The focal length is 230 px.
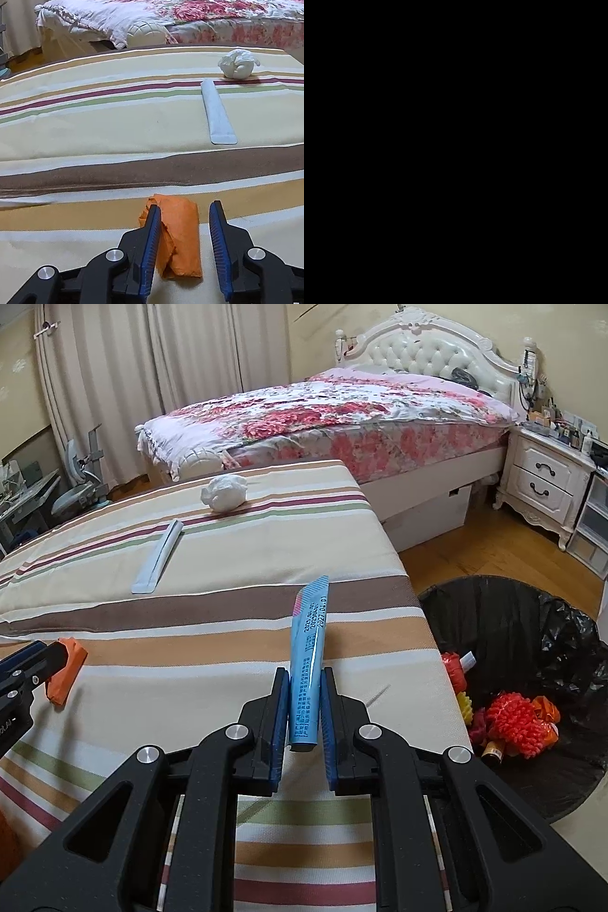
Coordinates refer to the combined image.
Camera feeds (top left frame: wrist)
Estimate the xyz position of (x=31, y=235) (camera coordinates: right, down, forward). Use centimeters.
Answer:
(-8.9, 5.9, 14.3)

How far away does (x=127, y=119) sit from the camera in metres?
0.224

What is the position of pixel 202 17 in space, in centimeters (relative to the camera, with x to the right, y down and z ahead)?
(13.3, -38.8, 57.0)

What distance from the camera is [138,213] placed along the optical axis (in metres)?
0.151

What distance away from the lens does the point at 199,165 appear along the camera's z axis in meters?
0.174

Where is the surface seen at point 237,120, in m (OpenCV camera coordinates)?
(0.082, -0.030, 0.210)

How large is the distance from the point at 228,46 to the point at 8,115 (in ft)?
1.191

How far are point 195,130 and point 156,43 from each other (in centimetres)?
34.4

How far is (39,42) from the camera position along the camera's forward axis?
226.9cm

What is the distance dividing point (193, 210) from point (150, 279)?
66mm

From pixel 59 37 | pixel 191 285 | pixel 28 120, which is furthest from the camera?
pixel 59 37

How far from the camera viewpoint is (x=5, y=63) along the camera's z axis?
1.783 meters

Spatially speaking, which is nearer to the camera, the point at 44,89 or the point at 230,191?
the point at 230,191

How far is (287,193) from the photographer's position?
0.480 ft

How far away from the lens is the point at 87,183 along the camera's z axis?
0.173 meters

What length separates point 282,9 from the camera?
0.776m

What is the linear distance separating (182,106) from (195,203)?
12.1cm

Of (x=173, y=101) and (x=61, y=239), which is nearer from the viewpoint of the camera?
(x=61, y=239)

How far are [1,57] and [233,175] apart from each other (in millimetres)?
2303

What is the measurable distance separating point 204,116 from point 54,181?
0.491 ft

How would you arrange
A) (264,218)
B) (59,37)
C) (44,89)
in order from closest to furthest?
(264,218), (44,89), (59,37)

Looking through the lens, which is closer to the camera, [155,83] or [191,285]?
[191,285]

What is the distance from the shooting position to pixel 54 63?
1.188ft
